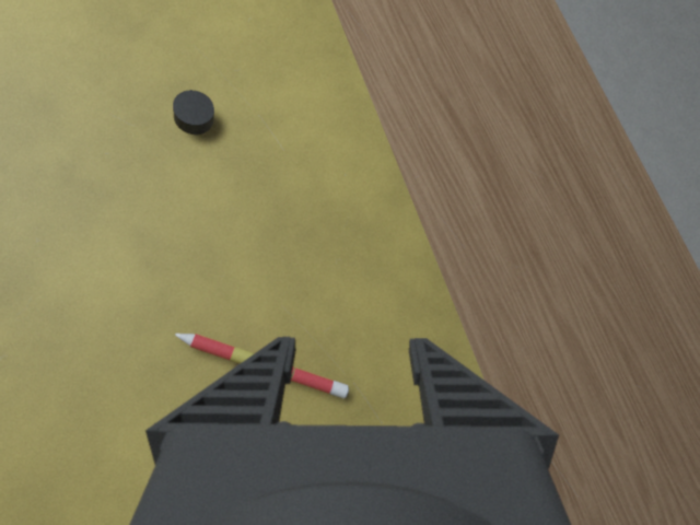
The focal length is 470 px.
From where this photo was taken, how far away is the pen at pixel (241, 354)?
253 mm

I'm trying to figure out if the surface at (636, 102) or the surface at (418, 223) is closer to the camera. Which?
the surface at (418, 223)

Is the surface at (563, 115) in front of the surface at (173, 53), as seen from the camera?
no

